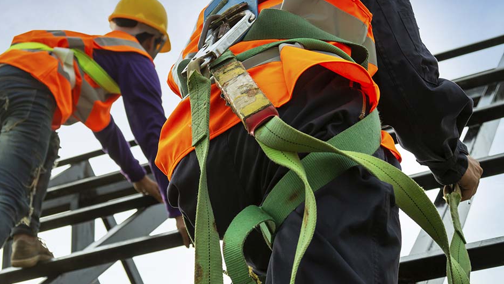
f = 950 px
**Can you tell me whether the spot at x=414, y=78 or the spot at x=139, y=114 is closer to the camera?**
The spot at x=414, y=78.

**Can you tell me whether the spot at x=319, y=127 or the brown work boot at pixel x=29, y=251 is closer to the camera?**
The spot at x=319, y=127.

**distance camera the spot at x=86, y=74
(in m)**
Around 4.14 metres.

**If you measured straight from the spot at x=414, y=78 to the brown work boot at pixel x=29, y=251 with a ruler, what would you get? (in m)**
Around 1.99 metres.

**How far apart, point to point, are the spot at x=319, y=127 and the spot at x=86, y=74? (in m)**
Around 2.09 metres.

